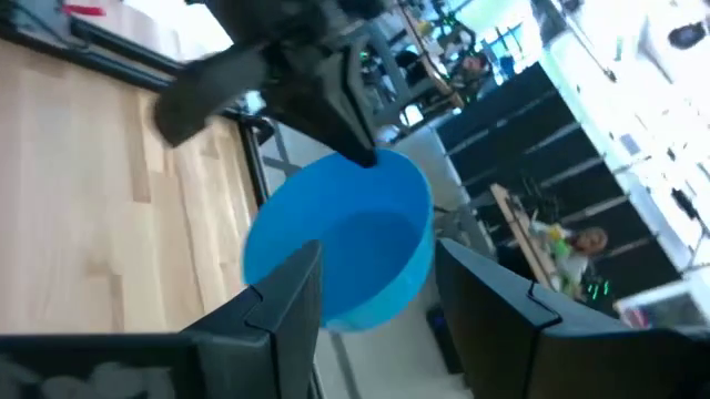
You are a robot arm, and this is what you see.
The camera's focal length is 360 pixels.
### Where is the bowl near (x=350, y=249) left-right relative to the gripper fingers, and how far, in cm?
1.3 cm to the left

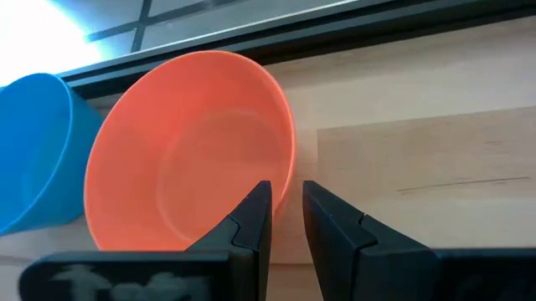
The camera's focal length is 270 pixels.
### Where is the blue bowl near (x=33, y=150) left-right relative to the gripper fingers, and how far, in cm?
20.4 cm to the left

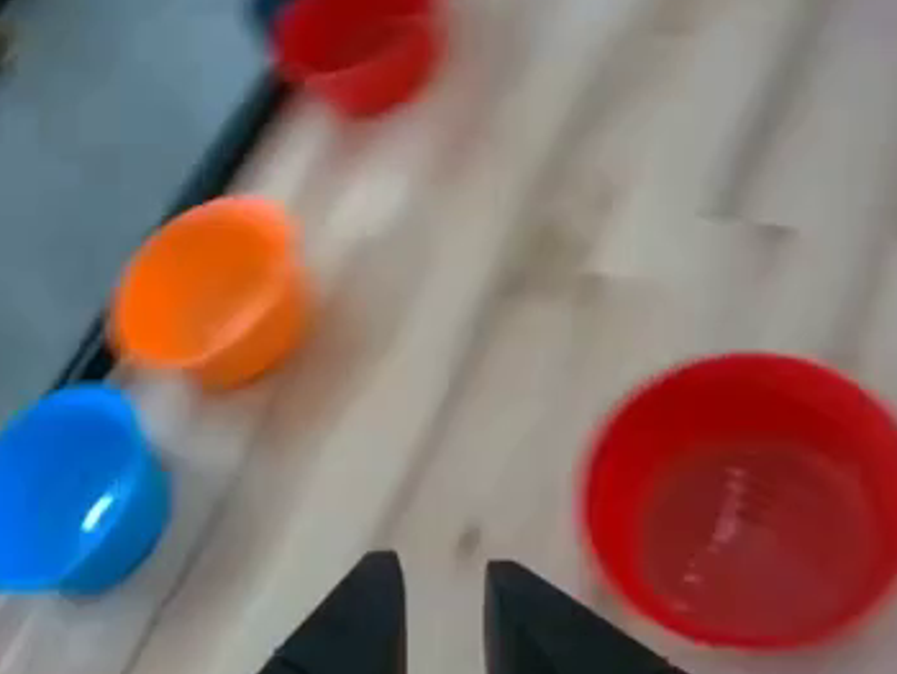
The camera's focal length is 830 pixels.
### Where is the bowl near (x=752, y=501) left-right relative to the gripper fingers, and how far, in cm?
14.6 cm to the right

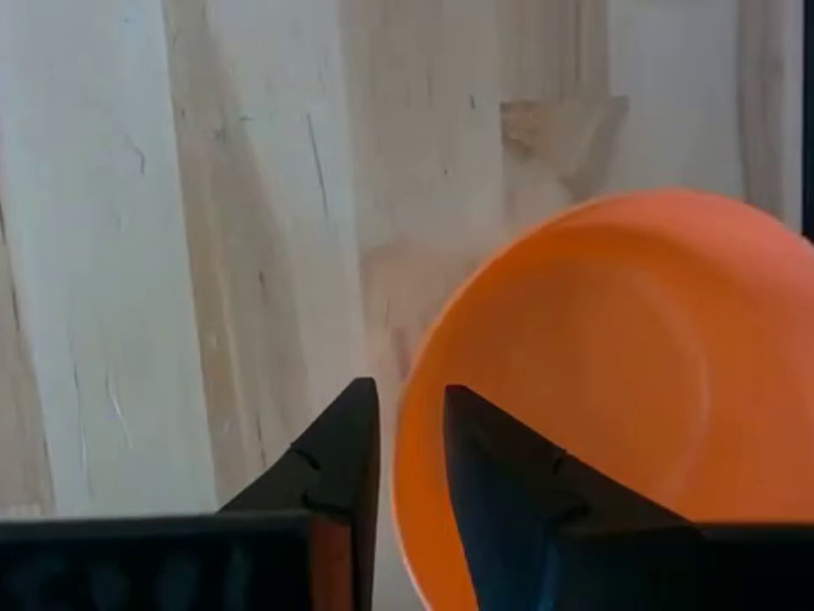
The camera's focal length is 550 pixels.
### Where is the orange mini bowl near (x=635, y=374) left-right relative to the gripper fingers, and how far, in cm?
6.9 cm to the right

